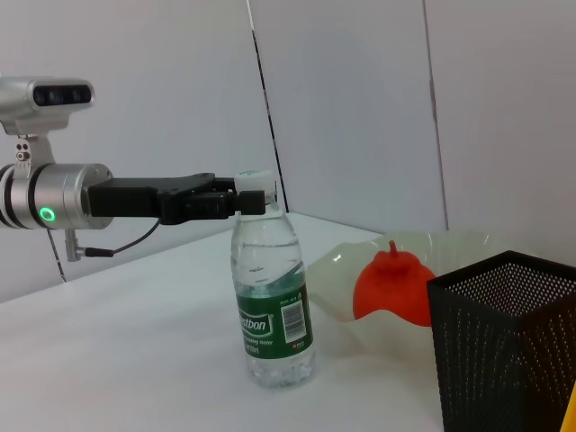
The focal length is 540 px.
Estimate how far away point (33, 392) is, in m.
0.525
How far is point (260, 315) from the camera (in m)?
0.435
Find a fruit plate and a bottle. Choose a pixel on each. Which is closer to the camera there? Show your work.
Fruit plate: pixel (445, 251), depth: about 58.8 cm
Bottle: pixel (266, 254), depth: about 42.8 cm
Compare the depths: 42.8 < 58.8
Closer: bottle
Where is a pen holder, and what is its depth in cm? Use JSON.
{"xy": [505, 337], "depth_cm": 28.8}
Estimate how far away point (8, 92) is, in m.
0.427
